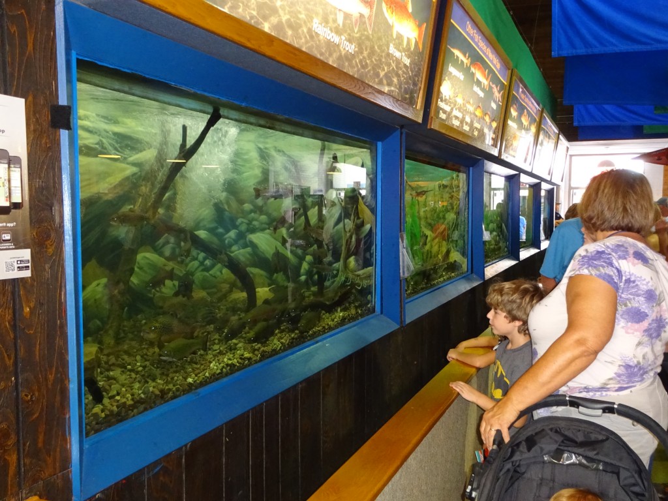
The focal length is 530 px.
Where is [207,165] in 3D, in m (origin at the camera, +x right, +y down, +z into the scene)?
(-0.47, -0.31, 1.94)

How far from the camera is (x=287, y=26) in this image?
1.72 meters

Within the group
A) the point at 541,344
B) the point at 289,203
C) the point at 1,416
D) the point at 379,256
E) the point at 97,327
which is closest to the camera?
the point at 1,416

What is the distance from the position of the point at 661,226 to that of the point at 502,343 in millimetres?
3048

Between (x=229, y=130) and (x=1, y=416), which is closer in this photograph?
(x=1, y=416)

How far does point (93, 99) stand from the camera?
4.84 ft

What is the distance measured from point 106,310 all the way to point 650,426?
161cm

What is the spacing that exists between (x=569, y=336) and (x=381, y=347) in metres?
1.34

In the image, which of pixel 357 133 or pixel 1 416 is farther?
pixel 357 133

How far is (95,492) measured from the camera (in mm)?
1281

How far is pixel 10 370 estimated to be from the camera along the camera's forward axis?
3.55 feet

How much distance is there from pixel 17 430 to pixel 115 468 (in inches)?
12.8

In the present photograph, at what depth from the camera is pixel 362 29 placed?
7.14ft

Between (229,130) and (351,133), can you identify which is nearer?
(229,130)

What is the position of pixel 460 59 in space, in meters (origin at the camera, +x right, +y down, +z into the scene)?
(0.81, -1.23, 3.38)

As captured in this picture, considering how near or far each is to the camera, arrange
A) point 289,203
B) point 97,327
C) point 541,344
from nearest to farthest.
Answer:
point 97,327
point 541,344
point 289,203

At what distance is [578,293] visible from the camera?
1.67 metres

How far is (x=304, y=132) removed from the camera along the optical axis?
247cm

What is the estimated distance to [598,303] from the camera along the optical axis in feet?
5.36

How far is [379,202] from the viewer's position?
10.0 feet

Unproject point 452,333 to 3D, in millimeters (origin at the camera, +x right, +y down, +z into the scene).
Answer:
(944, 658, 4207)

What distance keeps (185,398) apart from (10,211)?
910mm

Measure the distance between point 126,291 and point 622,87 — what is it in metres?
5.06
